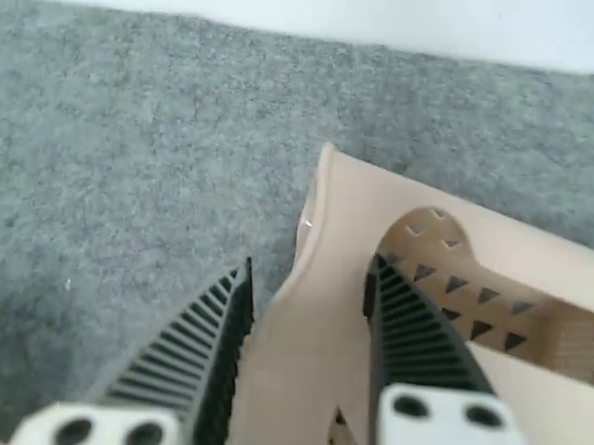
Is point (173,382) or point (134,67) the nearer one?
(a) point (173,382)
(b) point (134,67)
a
